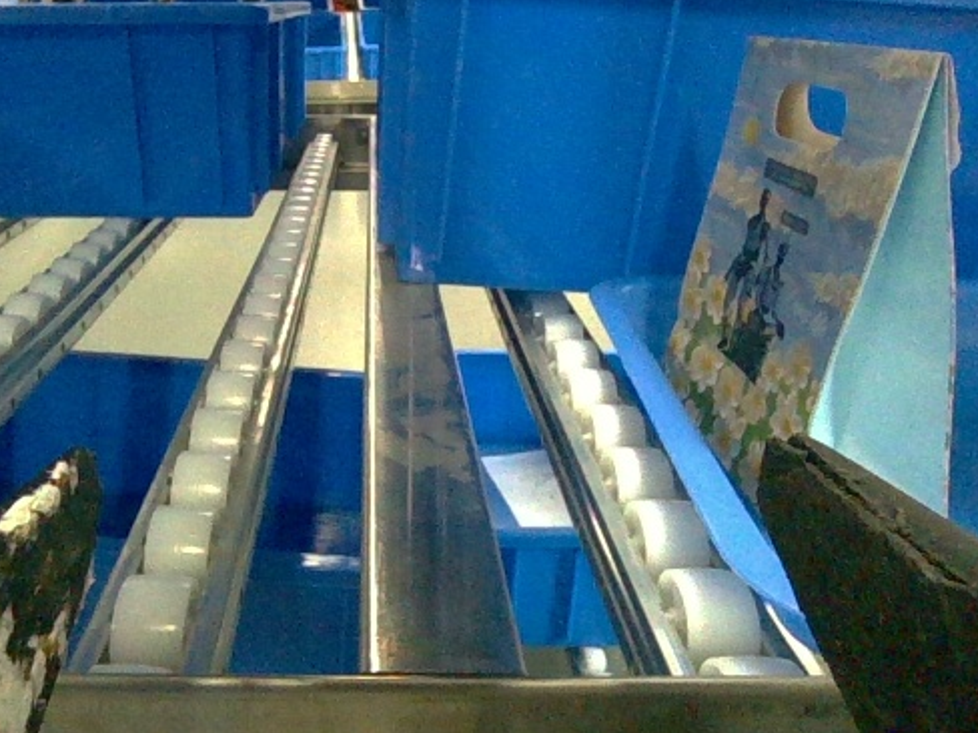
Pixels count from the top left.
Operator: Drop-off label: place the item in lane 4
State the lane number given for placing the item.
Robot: Lane 4
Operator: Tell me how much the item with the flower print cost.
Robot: The photo doesn't show what the flower-printed item cost, so I can't tell.
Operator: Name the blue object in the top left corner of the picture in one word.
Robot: Bin
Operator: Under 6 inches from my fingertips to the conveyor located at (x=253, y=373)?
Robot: No.
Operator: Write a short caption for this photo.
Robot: White rollers run along metal rails among blue plastic bins, with a floral-printed folded card standing on the right.
